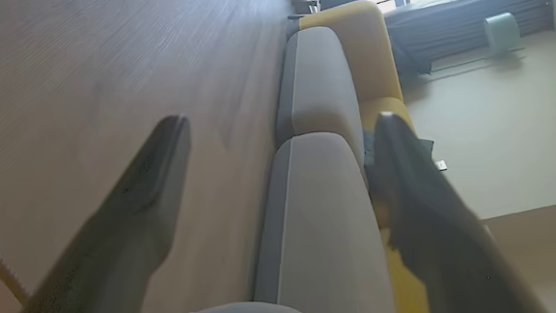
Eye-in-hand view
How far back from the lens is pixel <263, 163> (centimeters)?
Pixel <263, 163> sits about 186.5 cm away.
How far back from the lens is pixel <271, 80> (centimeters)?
Pixel <271, 80> sits about 227.9 cm away.
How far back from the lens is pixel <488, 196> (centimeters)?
Pixel <488, 196> sits about 241.1 cm away.
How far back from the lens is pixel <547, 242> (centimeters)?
Pixel <547, 242> sits about 239.1 cm away.
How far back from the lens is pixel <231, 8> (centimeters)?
Pixel <231, 8> sits about 189.2 cm away.
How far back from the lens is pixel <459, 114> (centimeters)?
Pixel <459, 114> sits about 302.1 cm away.
